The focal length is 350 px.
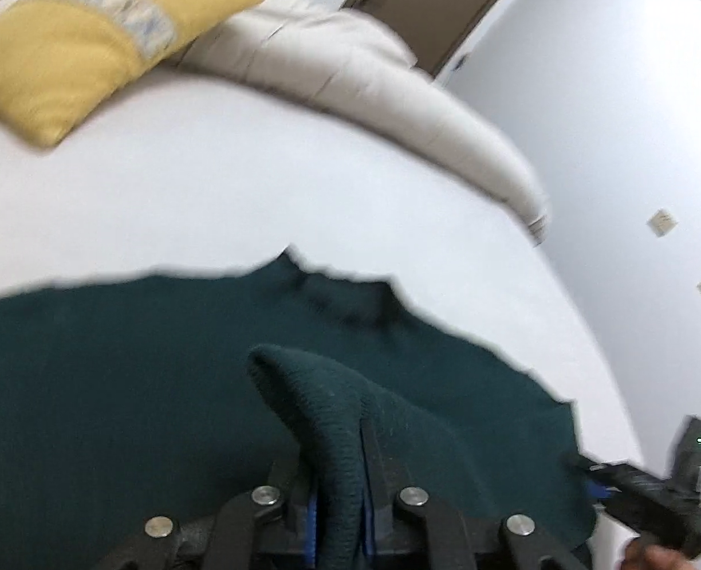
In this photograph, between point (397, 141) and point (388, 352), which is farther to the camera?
point (397, 141)

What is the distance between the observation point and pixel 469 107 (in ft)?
6.73

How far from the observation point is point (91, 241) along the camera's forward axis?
0.20 m

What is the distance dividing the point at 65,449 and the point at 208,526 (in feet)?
0.35

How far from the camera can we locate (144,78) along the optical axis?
0.40m

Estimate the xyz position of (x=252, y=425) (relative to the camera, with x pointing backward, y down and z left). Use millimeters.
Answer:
(-167, 72, 51)

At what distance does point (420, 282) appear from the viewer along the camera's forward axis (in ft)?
1.18

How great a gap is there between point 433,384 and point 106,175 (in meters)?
0.33

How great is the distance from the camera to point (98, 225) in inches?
8.21

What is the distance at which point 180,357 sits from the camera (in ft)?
0.56

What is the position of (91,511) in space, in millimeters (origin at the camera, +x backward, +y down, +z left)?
(-96, 92, 112)

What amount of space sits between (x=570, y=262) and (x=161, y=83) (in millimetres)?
1491

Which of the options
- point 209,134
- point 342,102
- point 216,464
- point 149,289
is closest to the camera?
point 216,464

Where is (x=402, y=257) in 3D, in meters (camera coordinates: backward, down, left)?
(-0.377, -0.030, -0.056)

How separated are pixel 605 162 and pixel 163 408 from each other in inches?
66.83

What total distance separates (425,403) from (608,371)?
0.50 m

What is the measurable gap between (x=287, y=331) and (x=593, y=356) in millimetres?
550

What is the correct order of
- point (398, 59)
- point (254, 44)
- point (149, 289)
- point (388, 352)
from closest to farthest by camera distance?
point (149, 289) < point (388, 352) < point (254, 44) < point (398, 59)

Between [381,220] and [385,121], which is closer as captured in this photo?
[381,220]

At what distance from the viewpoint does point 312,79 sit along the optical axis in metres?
0.53

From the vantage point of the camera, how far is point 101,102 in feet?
1.02

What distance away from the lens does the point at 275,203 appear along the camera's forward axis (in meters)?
0.33

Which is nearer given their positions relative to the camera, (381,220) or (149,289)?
(149,289)
